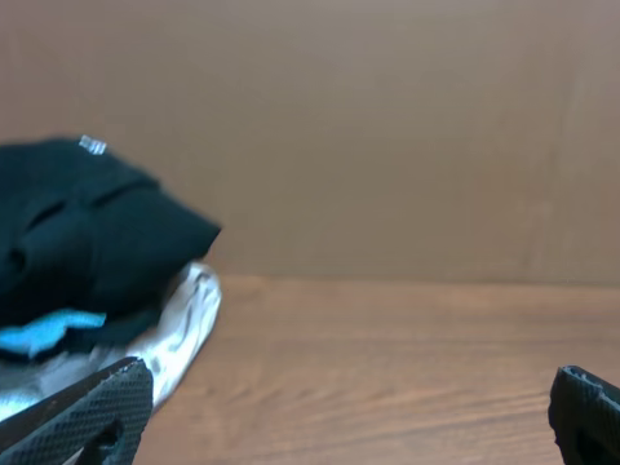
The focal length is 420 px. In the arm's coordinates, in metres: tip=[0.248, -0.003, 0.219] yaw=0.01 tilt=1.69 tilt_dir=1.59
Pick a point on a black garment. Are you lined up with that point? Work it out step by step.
Black garment: at (66, 234)
Where the gripper would land if lowered vertically: below the picture
Offset right in the picture ≈ -0.210 m
Offset up in the picture ≈ 0.216 m
Picture right, in the arm's axes = (cos(yaw), sin(yaw)) = (cos(0.01), sin(0.01)) = (1.000, 0.010)
Picture up, in the arm's axes = (-sin(yaw), cos(yaw)) = (-0.010, 1.000)
Move = offset right · picture right + offset up · picture up = -0.210 · (1.000, 0.010) + 0.216 · (-0.010, 1.000) = (-0.212, 0.214) m
Target = tip + move = (0.248, -0.003) + (-0.212, 0.214) = (0.036, 0.211) m
Length of the move = √((-0.212)² + 0.214²) = 0.301 m
Lined up (within 0.02 m)? 0.301 ≥ 0.02, so no
